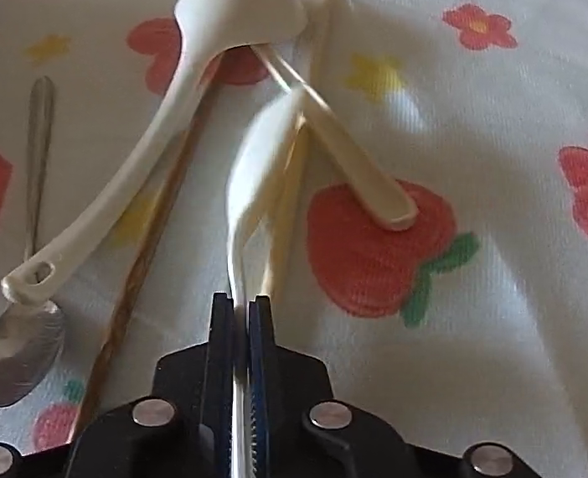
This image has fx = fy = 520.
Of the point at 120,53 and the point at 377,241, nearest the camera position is the point at 377,241.
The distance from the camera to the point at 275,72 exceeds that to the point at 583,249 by 1.3 inches.
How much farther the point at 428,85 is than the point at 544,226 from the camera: 1.3 inches.
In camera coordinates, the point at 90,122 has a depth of 7.2 inches.
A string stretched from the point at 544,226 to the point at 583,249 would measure 0.6 inches.
